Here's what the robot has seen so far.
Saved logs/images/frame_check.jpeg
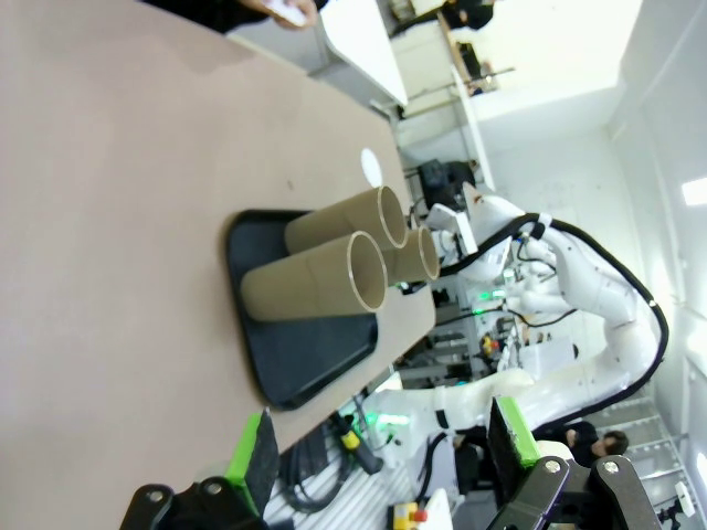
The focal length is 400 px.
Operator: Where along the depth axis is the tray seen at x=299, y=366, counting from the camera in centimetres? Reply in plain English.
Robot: The depth of the tray seen at x=299, y=366 is 54.1 cm.
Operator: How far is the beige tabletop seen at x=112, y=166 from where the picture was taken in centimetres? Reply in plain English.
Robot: From the lens, the beige tabletop seen at x=112, y=166 is about 33.7 cm away.
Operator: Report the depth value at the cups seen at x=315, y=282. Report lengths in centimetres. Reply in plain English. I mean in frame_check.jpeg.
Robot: Seen from the camera, the cups seen at x=315, y=282 lies at a depth of 40.4 cm.
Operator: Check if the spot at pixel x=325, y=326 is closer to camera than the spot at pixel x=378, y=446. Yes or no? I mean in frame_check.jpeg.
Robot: yes
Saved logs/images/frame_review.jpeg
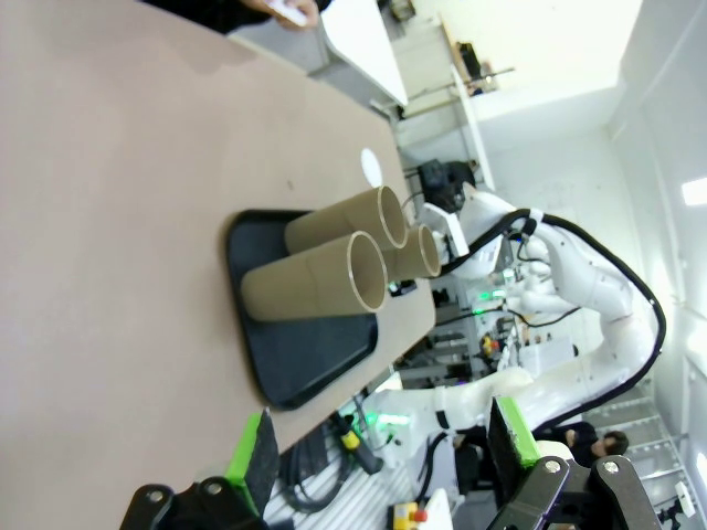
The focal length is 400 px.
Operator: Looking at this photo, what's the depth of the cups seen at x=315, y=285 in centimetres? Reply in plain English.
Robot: The estimated depth of the cups seen at x=315, y=285 from the camera is 40.4 cm.
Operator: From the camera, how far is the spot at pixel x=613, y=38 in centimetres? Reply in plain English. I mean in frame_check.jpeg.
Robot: The range from the camera to the spot at pixel x=613, y=38 is 334.1 cm.
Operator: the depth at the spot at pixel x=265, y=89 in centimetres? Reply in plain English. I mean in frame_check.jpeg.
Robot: The spot at pixel x=265, y=89 is at a depth of 59.5 cm.
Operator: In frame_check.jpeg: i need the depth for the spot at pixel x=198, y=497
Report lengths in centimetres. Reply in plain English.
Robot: From the lens, the spot at pixel x=198, y=497 is about 8.8 cm away.
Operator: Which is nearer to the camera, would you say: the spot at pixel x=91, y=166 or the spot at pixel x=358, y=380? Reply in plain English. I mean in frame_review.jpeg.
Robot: Of the spot at pixel x=91, y=166 and the spot at pixel x=358, y=380, the lower depth value goes to the spot at pixel x=91, y=166.
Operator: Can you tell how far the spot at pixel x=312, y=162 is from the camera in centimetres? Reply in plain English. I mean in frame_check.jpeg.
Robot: The z-distance from the camera to the spot at pixel x=312, y=162 is 68.0 cm.
